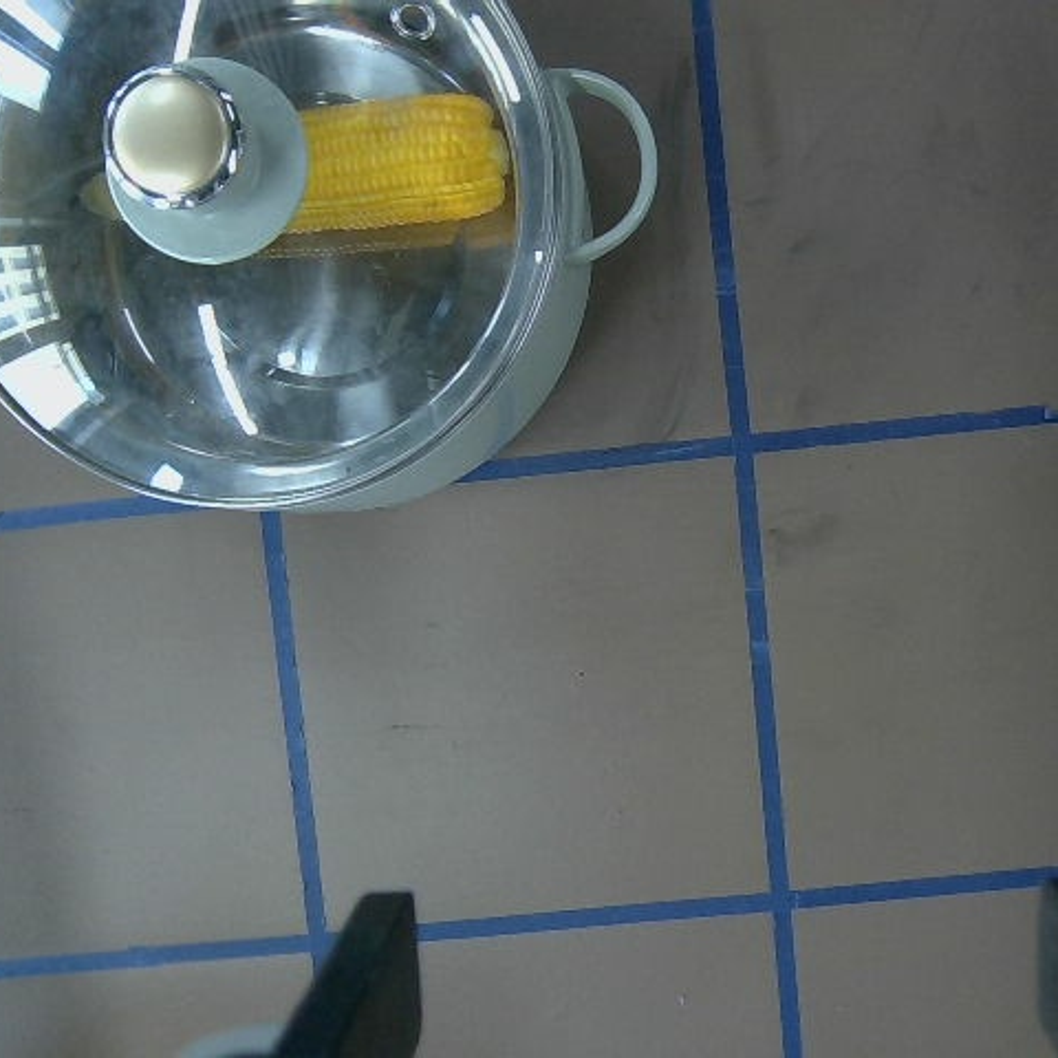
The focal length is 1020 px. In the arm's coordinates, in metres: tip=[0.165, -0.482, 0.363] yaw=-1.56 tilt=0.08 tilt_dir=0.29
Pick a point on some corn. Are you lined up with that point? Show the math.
Corn: at (415, 159)
Where the gripper would land: (687, 634)
Error right in the image ~ -0.108 m
Error up in the image ~ 0.204 m
Image right, in the arm's axes = (cos(yaw), sin(yaw)) = (cos(-1.56), sin(-1.56)) = (0.011, -1.000)
Image up, in the arm's axes = (-sin(yaw), cos(yaw)) = (1.000, 0.011)
Move = error right * image right + error up * image up = -0.108 * (0.011, -1.000) + 0.204 * (1.000, 0.011) = (0.203, 0.110) m
Target = tip + move = (0.165, -0.482) + (0.203, 0.110) = (0.368, -0.372) m
Distance to move = sqrt(0.203**2 + 0.110**2) = 0.231 m
Lined up (within 0.02 m)? 0.231 >= 0.02, so no
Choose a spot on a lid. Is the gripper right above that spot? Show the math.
Lid: at (278, 375)
Where the gripper would land: (687, 634)
Error right in the image ~ -0.170 m
Error up in the image ~ 0.121 m
Image right, in the arm's axes = (cos(yaw), sin(yaw)) = (cos(-1.56), sin(-1.56)) = (0.011, -1.000)
Image up, in the arm's axes = (-sin(yaw), cos(yaw)) = (1.000, 0.011)
Move = error right * image right + error up * image up = -0.170 * (0.011, -1.000) + 0.121 * (1.000, 0.011) = (0.119, 0.171) m
Target = tip + move = (0.165, -0.482) + (0.119, 0.171) = (0.284, -0.311) m
Distance to move = sqrt(0.119**2 + 0.171**2) = 0.208 m
Lined up (within 0.02 m)? 0.208 >= 0.02, so no
